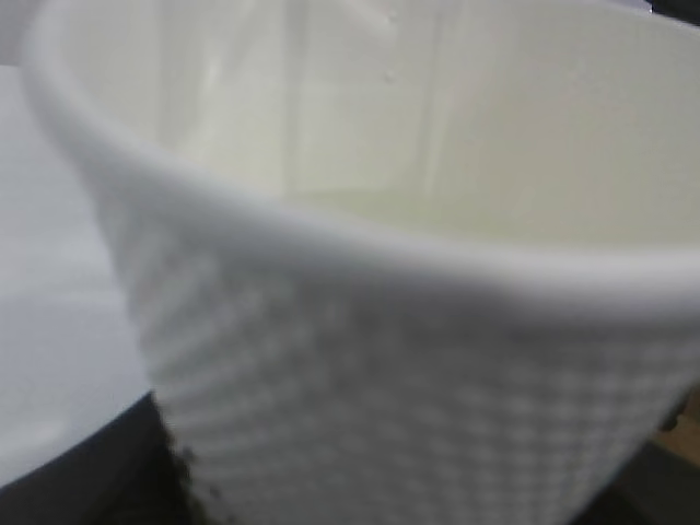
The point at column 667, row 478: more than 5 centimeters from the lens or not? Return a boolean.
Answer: true
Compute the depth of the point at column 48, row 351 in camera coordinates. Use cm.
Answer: roughly 22.3 centimeters
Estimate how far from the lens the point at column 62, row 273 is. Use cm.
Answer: roughly 25.8 centimeters
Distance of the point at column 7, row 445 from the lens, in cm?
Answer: roughly 18.5 centimeters
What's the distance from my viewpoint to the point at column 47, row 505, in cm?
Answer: roughly 6.4 centimeters
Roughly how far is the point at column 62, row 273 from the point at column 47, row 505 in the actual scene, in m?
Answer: roughly 0.221 meters
